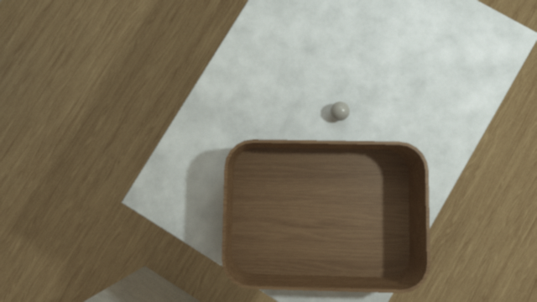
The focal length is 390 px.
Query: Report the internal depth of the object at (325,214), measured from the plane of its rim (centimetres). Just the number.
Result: 9
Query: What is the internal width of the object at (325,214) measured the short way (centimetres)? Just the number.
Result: 26
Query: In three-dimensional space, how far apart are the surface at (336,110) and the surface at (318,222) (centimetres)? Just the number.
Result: 23
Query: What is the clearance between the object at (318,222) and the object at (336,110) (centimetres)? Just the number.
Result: 5
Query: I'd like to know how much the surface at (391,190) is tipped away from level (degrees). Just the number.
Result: 0
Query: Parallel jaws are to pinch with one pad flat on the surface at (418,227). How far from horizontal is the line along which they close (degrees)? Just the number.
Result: 0
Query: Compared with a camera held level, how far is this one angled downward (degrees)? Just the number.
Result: 84
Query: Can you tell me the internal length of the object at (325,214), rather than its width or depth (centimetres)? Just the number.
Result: 36
